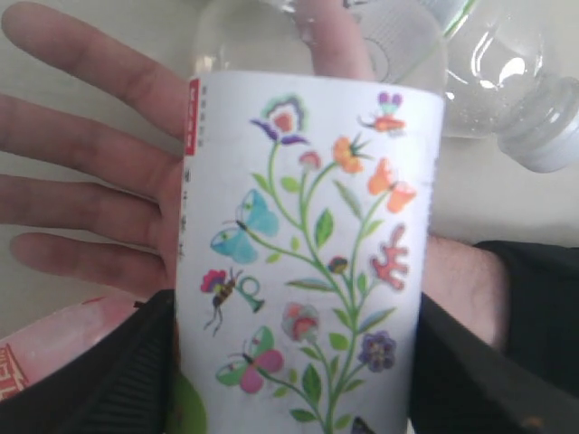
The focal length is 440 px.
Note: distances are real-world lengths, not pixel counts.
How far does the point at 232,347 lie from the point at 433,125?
0.203 feet

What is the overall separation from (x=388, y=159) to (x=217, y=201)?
0.116 feet

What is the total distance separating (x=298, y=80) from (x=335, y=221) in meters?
0.03

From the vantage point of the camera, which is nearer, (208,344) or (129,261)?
(208,344)

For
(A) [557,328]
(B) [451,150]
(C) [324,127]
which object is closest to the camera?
(C) [324,127]

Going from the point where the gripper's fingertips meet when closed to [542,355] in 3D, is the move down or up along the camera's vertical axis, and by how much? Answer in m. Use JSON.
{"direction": "down", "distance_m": 0.032}

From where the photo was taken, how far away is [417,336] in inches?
3.96

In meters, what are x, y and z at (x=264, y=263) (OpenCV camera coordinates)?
(-0.005, 0.013, 0.088)

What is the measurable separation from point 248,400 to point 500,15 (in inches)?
8.63

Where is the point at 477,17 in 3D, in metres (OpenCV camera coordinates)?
(0.092, -0.089, 0.218)

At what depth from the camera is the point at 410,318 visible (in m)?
0.10

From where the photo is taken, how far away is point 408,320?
3.71 inches

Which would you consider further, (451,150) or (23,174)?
(451,150)

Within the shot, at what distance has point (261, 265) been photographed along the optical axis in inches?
3.47

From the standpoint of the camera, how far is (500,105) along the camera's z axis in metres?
0.22

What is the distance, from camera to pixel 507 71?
0.729 ft

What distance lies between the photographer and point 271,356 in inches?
3.50

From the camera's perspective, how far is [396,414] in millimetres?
95

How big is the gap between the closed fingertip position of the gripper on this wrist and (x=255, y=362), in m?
0.03

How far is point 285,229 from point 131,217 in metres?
0.09

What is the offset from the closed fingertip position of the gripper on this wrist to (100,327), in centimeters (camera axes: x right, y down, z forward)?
(-6.8, 1.2, 4.0)

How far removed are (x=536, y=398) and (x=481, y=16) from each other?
199mm

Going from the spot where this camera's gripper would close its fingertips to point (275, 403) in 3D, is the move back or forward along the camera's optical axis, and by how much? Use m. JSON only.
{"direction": "back", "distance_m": 0.031}

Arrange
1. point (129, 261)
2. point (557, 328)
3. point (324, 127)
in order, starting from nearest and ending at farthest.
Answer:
point (324, 127), point (129, 261), point (557, 328)

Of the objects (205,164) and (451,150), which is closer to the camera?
(205,164)

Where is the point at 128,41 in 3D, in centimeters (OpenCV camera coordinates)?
(-7.0, -6.9, 19.6)

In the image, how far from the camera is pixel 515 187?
24.2cm
